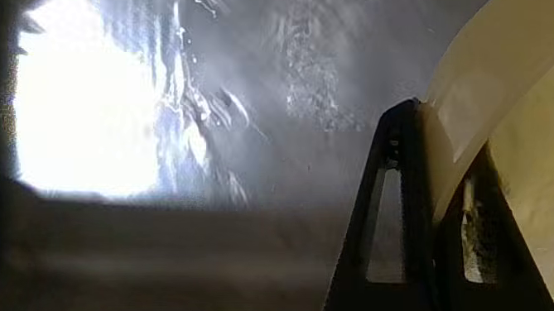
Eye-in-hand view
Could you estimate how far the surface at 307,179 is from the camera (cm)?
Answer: 36.4 centimeters
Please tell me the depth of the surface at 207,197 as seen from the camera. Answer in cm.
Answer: 35.7 centimeters
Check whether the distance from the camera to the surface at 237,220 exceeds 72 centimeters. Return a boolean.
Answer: false
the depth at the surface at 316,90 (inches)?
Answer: 13.6 inches
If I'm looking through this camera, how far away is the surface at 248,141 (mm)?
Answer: 350 millimeters
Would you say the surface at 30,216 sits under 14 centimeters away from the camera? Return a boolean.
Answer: false
